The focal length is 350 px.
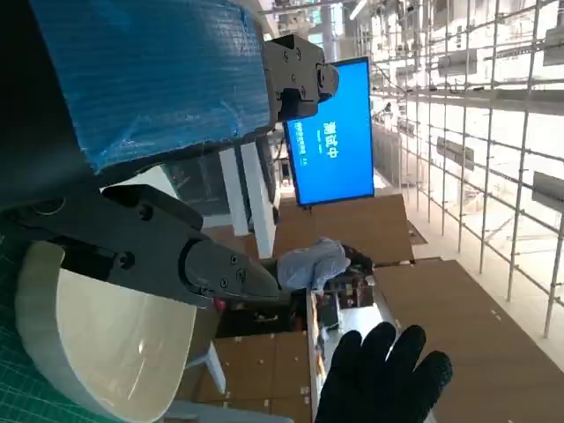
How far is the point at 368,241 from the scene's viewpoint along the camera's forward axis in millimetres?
4103

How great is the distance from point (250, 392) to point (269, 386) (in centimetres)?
12.8

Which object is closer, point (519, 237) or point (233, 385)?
point (233, 385)

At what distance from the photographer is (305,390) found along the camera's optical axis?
2.234 meters

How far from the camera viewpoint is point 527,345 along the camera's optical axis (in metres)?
2.358

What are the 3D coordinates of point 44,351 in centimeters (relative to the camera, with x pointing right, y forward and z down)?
(-15.6, 22.6, 9.1)

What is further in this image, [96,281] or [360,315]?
[360,315]

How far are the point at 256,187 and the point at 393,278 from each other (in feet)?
7.985

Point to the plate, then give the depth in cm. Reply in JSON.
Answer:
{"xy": [97, 344], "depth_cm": 31.9}

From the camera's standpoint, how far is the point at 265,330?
2859 millimetres

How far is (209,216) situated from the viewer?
1.768 m

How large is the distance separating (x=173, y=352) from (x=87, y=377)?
108 millimetres

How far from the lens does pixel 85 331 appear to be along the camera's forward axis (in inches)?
12.08

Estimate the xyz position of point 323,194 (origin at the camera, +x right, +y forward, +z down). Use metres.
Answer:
(0.198, 1.596, -0.089)

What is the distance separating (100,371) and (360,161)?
135.3 centimetres

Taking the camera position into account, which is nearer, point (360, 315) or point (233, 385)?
point (233, 385)

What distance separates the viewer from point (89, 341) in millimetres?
309

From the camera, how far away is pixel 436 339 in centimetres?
252.6
